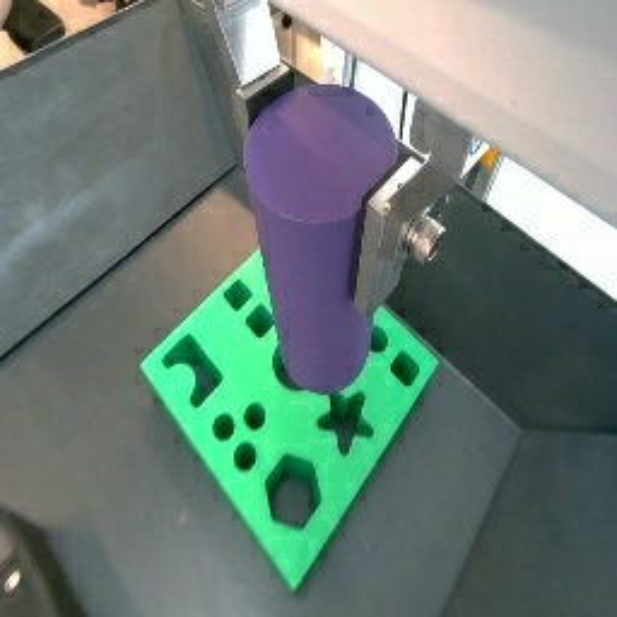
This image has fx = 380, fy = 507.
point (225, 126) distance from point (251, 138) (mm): 519
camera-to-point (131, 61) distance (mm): 530
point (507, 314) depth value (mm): 391
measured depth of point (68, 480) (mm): 394
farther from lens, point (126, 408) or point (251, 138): point (126, 408)
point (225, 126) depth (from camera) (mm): 601
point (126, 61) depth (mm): 527
